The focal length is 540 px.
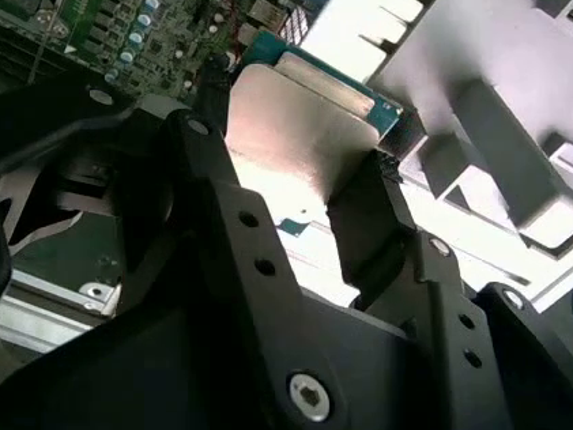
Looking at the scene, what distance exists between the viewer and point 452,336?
0.09m

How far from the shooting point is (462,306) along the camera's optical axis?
0.10 m

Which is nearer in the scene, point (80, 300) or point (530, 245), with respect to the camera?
point (80, 300)

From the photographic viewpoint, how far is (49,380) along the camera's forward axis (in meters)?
0.06

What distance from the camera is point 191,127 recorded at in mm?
108

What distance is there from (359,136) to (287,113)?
0.070ft

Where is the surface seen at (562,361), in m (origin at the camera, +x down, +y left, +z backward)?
(0.026, -0.050, -0.103)

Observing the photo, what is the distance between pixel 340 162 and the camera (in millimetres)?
154

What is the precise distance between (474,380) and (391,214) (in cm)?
5.4

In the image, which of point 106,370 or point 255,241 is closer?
point 106,370

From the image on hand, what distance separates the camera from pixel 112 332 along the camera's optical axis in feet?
0.22

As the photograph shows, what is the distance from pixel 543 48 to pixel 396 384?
35.7 cm

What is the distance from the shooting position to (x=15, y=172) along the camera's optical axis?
80 mm

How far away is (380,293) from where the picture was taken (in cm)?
12.4

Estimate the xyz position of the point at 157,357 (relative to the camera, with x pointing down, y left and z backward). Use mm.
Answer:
(18, 16, -68)

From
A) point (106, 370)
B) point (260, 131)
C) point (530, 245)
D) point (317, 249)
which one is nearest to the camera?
point (106, 370)

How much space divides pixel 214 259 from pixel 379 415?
0.03m

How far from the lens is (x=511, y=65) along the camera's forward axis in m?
0.38

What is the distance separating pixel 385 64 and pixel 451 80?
0.05 m

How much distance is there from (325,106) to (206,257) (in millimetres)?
74

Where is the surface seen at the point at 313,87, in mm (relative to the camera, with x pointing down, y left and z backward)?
(-33, -7, -137)

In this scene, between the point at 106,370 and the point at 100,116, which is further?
the point at 100,116

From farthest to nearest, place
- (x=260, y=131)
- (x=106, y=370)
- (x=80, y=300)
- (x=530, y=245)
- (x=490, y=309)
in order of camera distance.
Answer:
(x=530, y=245)
(x=80, y=300)
(x=260, y=131)
(x=490, y=309)
(x=106, y=370)
